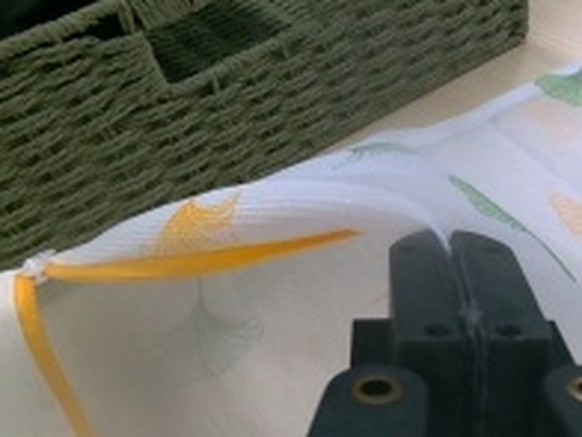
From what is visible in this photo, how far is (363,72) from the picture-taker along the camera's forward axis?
0.360m

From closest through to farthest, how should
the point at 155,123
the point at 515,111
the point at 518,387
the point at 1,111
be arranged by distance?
the point at 518,387 → the point at 1,111 → the point at 155,123 → the point at 515,111

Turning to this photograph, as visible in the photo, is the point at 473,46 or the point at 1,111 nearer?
the point at 1,111

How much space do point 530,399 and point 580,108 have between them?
0.319 m

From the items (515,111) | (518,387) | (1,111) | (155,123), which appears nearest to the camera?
(518,387)

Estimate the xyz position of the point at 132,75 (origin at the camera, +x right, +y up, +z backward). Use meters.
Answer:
(-0.068, 0.063, -0.301)

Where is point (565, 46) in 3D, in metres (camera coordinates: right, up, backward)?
(0.176, 0.111, -0.397)

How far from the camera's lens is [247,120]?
1.118 feet

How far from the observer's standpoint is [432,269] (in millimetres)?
97

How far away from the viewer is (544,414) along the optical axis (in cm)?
6.6

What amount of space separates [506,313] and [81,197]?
0.884 ft

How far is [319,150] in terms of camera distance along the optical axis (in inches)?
14.62

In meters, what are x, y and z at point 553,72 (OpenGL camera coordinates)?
(0.161, 0.090, -0.380)

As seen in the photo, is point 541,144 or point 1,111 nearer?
point 1,111

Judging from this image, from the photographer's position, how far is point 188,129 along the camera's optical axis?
0.328m

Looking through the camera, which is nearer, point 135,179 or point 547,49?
point 135,179

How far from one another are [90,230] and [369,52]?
0.171 m

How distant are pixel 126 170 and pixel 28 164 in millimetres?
42

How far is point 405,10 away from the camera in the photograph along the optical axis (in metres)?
0.352

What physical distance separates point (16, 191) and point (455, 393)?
26.7 centimetres

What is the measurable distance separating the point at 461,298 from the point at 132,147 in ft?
0.838

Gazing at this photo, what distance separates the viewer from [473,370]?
0.252 ft

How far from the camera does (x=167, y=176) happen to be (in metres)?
0.335
